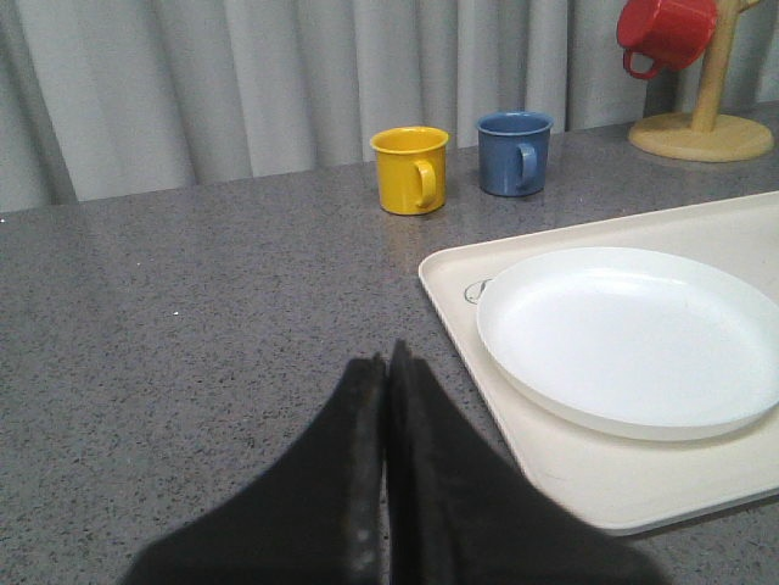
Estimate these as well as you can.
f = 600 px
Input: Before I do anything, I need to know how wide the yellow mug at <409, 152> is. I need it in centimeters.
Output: It measures about 6.6 cm.
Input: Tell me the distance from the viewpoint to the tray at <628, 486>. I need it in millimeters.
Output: Close to 294 mm.
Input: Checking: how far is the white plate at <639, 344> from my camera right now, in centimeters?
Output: Roughly 38.7 cm.
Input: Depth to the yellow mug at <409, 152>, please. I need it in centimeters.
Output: The yellow mug at <409, 152> sits about 55.9 cm away.
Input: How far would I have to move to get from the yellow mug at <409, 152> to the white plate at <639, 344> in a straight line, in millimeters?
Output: They're about 272 mm apart.
